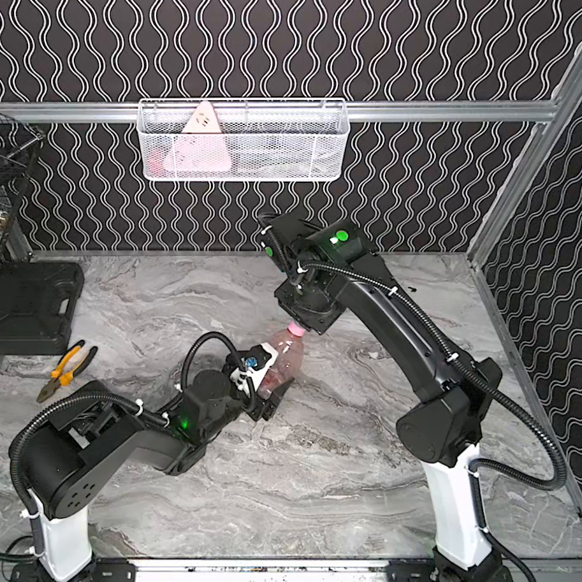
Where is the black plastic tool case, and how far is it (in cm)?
(27, 306), 105.8 cm
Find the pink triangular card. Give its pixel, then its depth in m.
(201, 146), 0.899 m
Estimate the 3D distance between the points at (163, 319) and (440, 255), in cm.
73.7
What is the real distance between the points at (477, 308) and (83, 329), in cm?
92.5
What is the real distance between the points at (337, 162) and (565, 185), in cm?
45.7
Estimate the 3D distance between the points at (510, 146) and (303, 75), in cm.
48.4
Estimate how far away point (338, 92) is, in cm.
95.0
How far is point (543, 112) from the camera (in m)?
0.95
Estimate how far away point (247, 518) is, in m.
0.83
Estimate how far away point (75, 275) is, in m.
1.11
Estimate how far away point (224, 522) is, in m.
0.83
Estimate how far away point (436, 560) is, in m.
0.69
